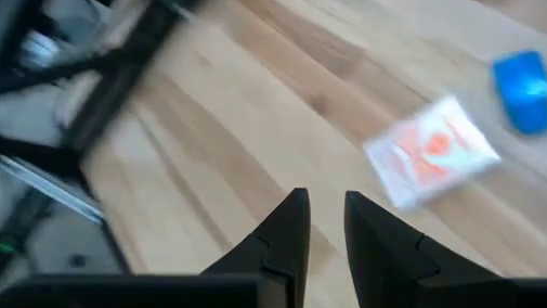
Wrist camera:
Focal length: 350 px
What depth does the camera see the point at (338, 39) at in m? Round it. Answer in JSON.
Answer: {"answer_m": 0.38}
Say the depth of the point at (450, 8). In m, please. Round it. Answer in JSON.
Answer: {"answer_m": 0.32}
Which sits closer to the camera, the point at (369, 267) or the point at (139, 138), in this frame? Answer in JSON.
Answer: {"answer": "point at (369, 267)"}
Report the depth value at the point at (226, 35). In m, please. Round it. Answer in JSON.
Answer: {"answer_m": 0.48}
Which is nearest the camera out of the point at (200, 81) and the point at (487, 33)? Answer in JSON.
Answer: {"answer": "point at (487, 33)"}
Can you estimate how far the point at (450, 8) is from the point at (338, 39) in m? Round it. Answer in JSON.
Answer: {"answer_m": 0.12}
